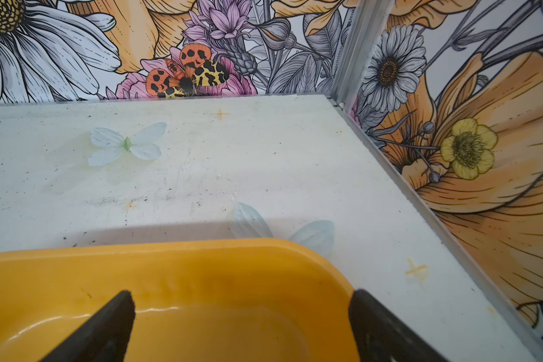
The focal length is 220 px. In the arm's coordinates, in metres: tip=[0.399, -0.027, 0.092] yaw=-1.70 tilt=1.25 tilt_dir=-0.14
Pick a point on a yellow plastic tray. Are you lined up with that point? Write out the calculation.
Yellow plastic tray: pixel (251, 299)
Spot straight below the gripper: (237, 344)
Offset right in the image ≈ 0.011 m
Offset up in the image ≈ 0.025 m
Image right, in the arm's axes = (cos(yaw), sin(yaw)) = (cos(-1.70), sin(-1.70)) = (-0.129, -0.992)
Image up, in the arm's axes = (-sin(yaw), cos(yaw)) = (0.992, -0.129)
Move = offset right · image right + offset up · image up = 0.011 · (-0.129, -0.992) + 0.025 · (0.992, -0.129) = (0.023, -0.014) m
Goal = tip + move = (0.399, -0.027) + (0.023, -0.014) = (0.422, -0.041) m
Distance to move = √(0.023² + (-0.014)²) = 0.027 m
Lined up (within 0.02 m)? 0.027 ≥ 0.02, so no
